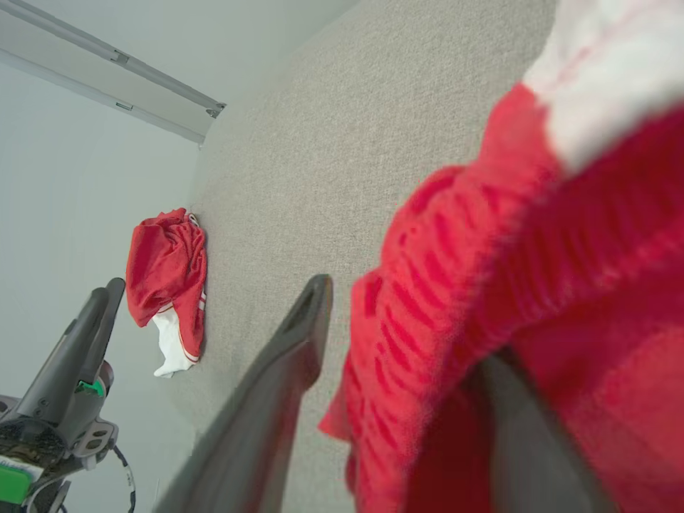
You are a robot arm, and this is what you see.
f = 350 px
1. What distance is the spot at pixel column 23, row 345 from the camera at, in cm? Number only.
76
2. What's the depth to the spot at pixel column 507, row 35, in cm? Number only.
18
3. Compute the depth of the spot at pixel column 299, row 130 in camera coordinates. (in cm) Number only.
34
